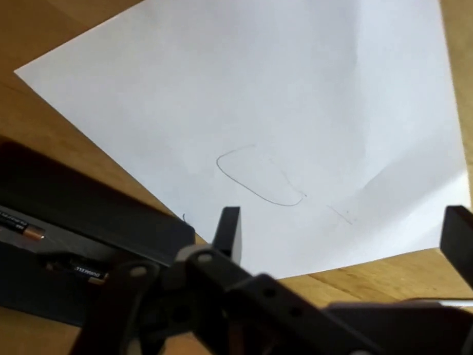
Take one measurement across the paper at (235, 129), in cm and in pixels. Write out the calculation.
True size ≈ 22.0 cm
Endpoints: (104, 151), (453, 95)
Apparent size = sqrt((453 - 104)^2 + (151 - 95)^2) = 353 px
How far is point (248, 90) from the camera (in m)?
0.212
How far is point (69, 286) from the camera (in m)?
0.361
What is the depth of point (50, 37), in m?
0.193
